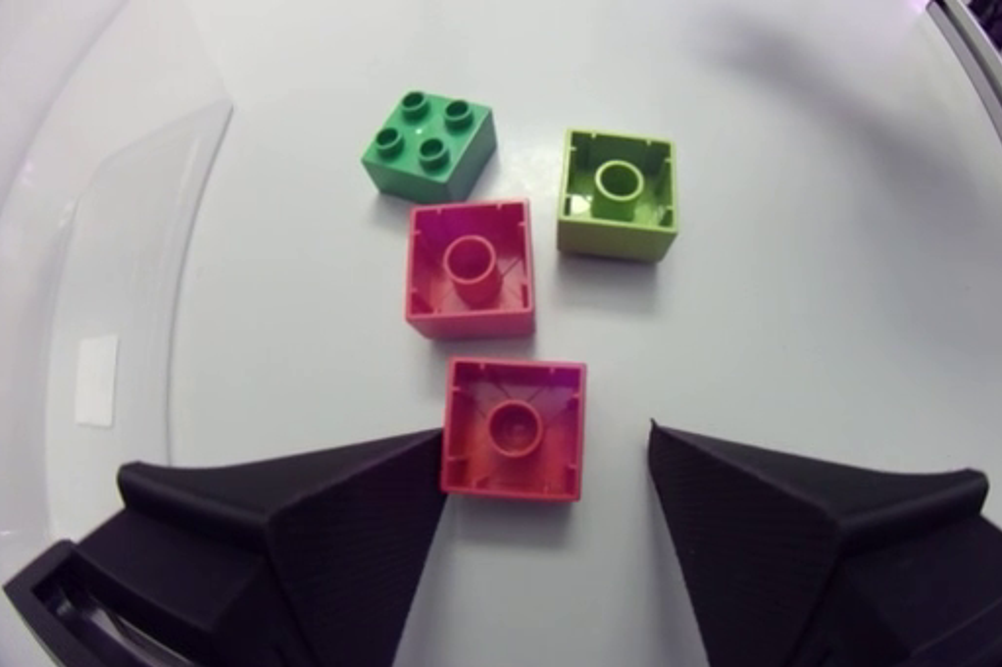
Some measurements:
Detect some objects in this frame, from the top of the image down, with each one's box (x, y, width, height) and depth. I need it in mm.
- lime green toy block: [361, 90, 135, 114]; 122 mm
- lime green toy block: [557, 129, 119, 132]; 124 mm
- red toy block: [406, 200, 129, 139]; 116 mm
- red toy block: [441, 357, 145, 145]; 106 mm

